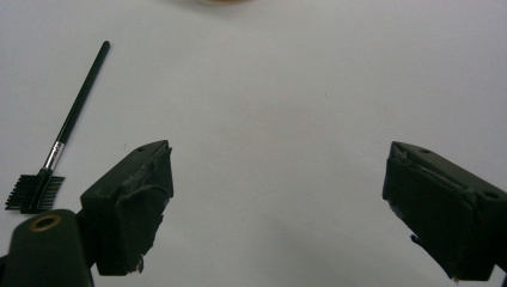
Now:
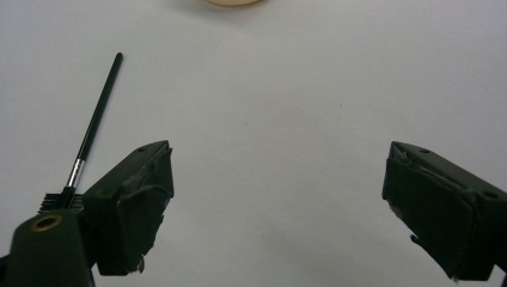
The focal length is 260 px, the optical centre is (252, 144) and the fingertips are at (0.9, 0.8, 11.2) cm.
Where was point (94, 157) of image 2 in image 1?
[75, 140]
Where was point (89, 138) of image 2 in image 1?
[69, 122]
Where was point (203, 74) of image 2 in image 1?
[191, 64]
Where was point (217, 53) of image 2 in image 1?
[205, 44]
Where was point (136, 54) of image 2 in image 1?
[124, 43]
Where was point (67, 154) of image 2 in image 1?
[45, 137]
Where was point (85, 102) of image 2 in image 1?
[67, 87]
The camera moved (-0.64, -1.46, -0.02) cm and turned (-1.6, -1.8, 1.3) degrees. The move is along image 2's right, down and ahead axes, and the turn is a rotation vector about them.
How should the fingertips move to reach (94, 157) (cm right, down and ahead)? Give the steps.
Same point in image 1: (75, 140)
Lens distortion: small
Corrected for the turn = (75, 140) rotated by (1.6, 1.8, -1.3) degrees = (86, 137)
Parallax in y = 137 − 157 = -20 px
Pixels from centre = 137 − 144 = -7 px
Depth = (focal length × move down − pixels from centre × move ahead) / parallax = (260 × (-1.46) − (-7) × (-0.02)) / (-20) = (-379.6 − 0.14) / (-20) = -379.74 / (-20) = 19.0 cm
Right of the camera = (x − centre x) × depth / focal length = (94 − 252) × 19.0 / 260 = -11.5 cm
Down from the camera = (y − centre y) × depth / focal length = (157 − 144) × 19.0 / 260 = 0.9 cm
Offset = (right, down, depth) − fingertips = (-11.5, 0.9, 19.0) − (0.9, 0.8, 11.2) = (-12.4, 0.1, 7.8) cm
If I closed now, would that point be between the fingertips? no
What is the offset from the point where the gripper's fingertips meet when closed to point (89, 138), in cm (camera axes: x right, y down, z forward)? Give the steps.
Same point in image 1: (69, 122)
Lens distortion: small
Corrected for the turn = (69, 122) rotated by (1.6, 1.8, -1.3) degrees = (80, 119)
Parallax in y = 119 − 138 = -19 px
Pixels from centre = 119 − 144 = -25 px
Depth = (focal length × move down − pixels from centre × move ahead) / parallax = (260 × (-1.46) − (-25) × (-0.02)) / (-19) = (-379.6 − 0.5) / (-19) = -380.1 / (-19) = 20.0 cm
Right of the camera ≈ -12.7 cm
Down from the camera ≈ -0.5 cm
Offset = (right, down, depth) − fingertips = (-12.7, -0.5, 20.0) − (0.9, 0.8, 11.2) = (-13.6, -1.3, 8.8) cm
If I closed now, would that point be between the fingertips? no
